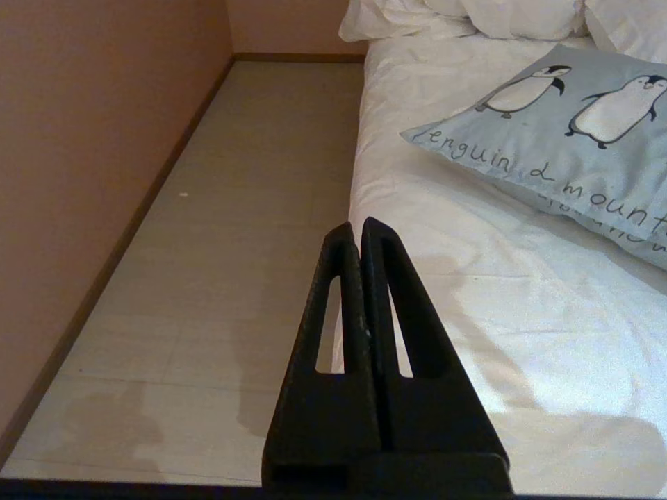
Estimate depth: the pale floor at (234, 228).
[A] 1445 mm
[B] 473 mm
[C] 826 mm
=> [A]
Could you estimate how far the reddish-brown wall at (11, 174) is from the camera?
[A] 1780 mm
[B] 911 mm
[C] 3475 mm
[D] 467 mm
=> [B]
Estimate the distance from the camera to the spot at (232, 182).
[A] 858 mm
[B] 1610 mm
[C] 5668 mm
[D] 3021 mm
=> [B]
